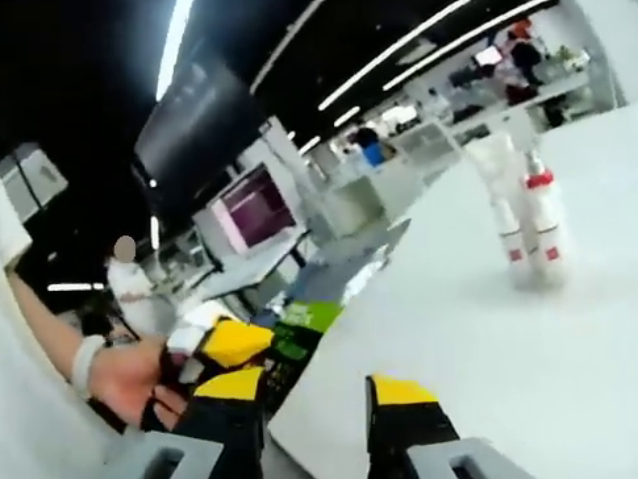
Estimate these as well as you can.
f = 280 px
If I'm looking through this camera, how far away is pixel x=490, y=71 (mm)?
3116 millimeters.
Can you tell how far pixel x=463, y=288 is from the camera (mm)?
369 millimeters.
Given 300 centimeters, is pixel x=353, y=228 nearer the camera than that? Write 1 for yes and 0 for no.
0
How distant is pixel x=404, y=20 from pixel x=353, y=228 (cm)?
337.9 centimeters.
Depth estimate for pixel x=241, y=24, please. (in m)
2.134 meters.
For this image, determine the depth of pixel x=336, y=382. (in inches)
13.6 inches.
